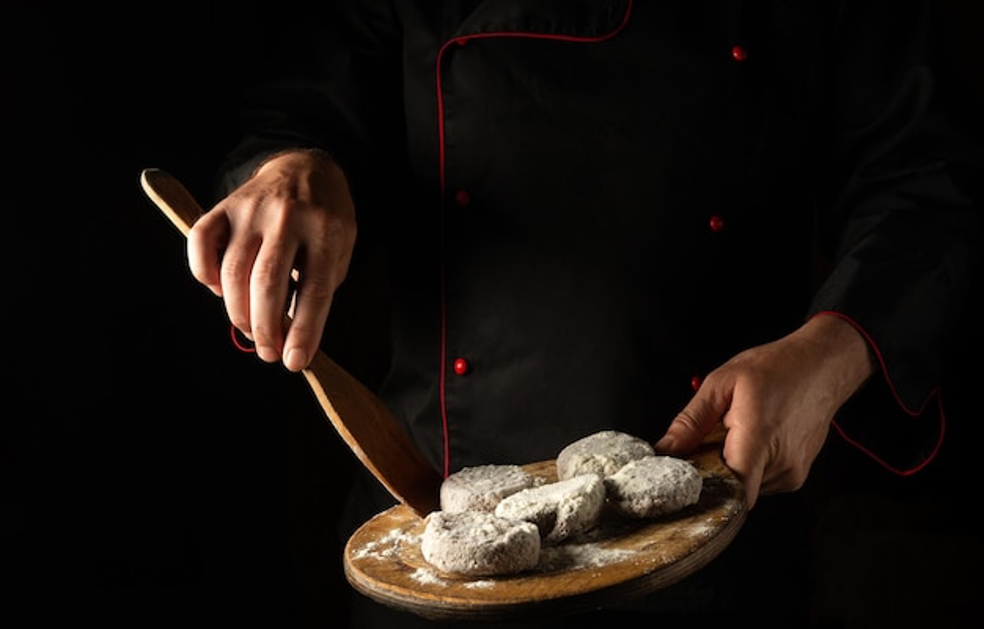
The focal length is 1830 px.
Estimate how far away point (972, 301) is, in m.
1.410
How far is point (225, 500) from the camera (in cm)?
163.8
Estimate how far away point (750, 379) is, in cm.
128.1
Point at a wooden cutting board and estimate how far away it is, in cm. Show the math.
Location: (558, 566)
Endpoints: (357, 588), (741, 526)
Apparent span = sqrt((741 - 357)^2 + (588 - 526)^2) = 389 px
Actual span ≈ 24.3 cm
Distance = focal length * actual span / apparent span = 1830 * 24.3 / 389 = 114.3 cm
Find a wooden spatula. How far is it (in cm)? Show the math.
Location: (335, 389)
Endpoints: (146, 169), (436, 508)
Apparent span = sqrt((436 - 146)^2 + (508 - 169)^2) = 446 px
Actual span ≈ 30.7 cm
Distance = focal length * actual span / apparent span = 1830 * 30.7 / 446 = 126.0 cm
